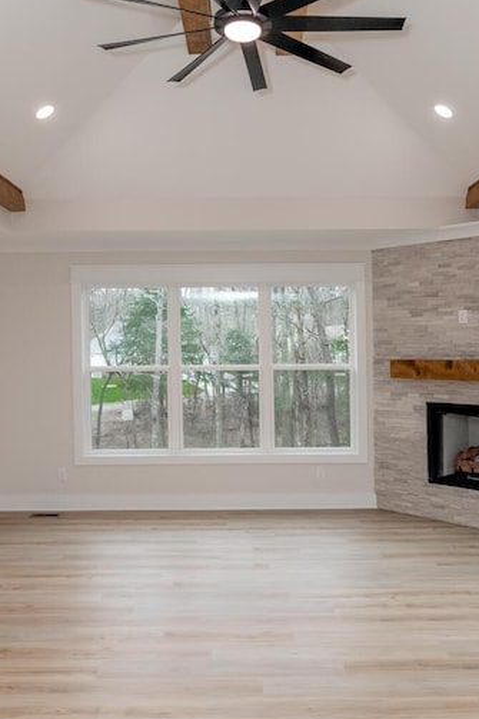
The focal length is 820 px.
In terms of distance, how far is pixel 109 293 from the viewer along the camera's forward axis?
753 centimetres

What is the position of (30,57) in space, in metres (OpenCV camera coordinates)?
(-1.16, -1.68, 4.42)

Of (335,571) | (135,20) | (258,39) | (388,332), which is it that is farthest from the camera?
(388,332)

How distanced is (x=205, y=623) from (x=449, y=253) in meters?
3.69

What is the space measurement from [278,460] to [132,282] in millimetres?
2075

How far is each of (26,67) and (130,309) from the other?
3.25 meters

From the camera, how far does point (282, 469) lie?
24.4 ft

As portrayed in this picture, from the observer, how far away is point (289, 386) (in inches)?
296

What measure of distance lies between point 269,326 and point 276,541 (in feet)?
6.66

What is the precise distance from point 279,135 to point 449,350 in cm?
232

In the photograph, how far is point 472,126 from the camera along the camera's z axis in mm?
5275

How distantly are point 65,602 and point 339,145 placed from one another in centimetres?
364

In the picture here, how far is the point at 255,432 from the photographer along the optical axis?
755 centimetres

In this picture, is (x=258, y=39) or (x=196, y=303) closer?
(x=258, y=39)

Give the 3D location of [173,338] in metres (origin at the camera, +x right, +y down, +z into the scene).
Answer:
(-0.60, -0.21, 7.48)

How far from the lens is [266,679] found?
389 cm

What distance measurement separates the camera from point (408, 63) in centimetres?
491

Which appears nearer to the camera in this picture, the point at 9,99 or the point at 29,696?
the point at 29,696

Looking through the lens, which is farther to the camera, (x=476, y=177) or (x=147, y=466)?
(x=147, y=466)

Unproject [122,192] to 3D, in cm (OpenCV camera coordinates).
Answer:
(-93, -133, 640)

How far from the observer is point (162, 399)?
7.56 metres

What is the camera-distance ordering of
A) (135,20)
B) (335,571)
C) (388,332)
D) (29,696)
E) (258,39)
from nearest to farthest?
1. (258,39)
2. (29,696)
3. (135,20)
4. (335,571)
5. (388,332)

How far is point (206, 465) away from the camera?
24.5 feet
